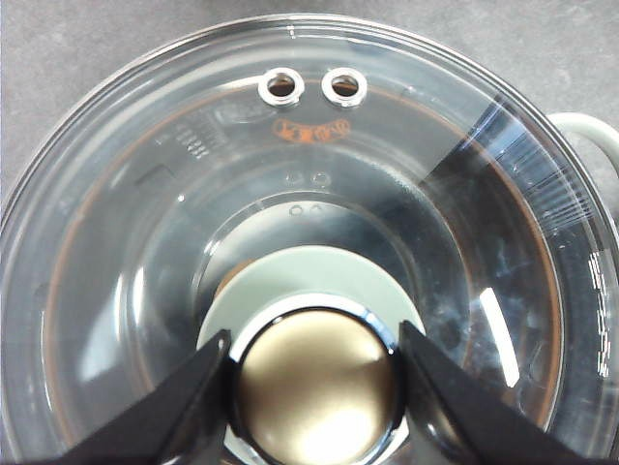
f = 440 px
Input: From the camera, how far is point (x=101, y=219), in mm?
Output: 190 mm
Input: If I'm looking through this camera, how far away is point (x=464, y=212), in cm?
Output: 24 cm
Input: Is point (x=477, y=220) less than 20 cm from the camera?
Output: no
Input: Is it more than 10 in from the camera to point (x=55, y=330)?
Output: no
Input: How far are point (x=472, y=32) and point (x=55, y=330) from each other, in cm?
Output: 31 cm
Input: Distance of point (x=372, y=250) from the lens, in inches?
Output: 11 in
